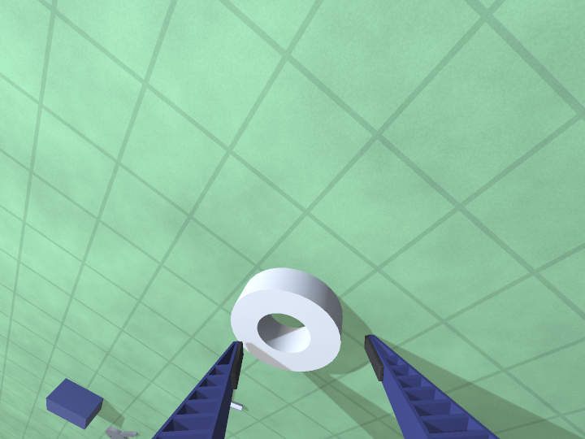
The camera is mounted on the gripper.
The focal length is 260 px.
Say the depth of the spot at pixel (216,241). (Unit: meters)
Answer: around 0.156 meters
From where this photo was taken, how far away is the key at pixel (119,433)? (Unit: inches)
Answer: around 12.8 inches
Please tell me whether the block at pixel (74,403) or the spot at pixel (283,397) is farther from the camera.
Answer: the block at pixel (74,403)
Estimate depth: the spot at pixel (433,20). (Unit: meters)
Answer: around 0.091 meters
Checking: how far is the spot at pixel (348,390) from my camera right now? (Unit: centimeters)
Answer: around 19.1 centimeters
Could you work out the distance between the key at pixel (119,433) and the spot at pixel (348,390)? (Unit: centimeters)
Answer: around 32.3 centimeters
